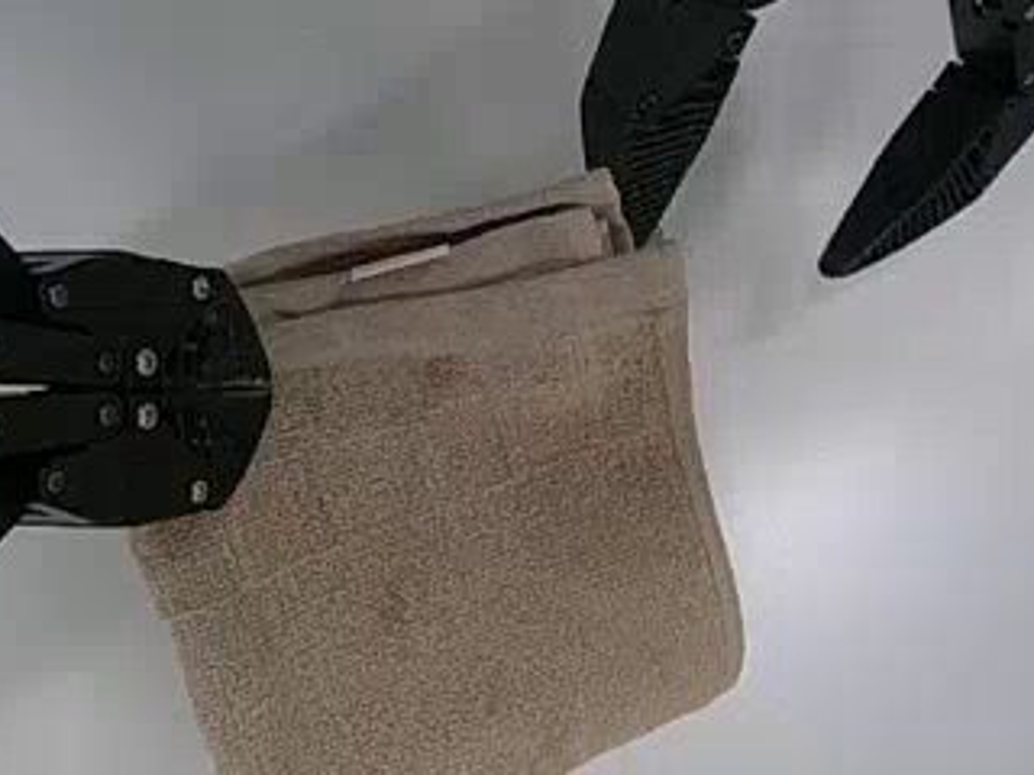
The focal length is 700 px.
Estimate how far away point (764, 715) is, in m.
0.324
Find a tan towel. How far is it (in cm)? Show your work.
Pixel: (450, 599)
Endpoints: (135, 545), (697, 453)
Size in the image = √((697 - 135)² + (545 - 453)²) = 569 px
Real size ≈ 17.8 cm
Depth = focal length · real size / size in the image = 700 · 17.8 / 569 = 21.9 cm
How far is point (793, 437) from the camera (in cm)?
31.2
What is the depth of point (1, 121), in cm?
19.3
